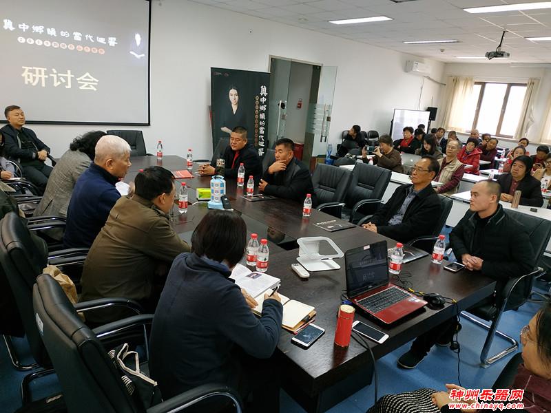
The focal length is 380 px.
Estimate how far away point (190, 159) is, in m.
4.404
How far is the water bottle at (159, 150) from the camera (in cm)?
525.1
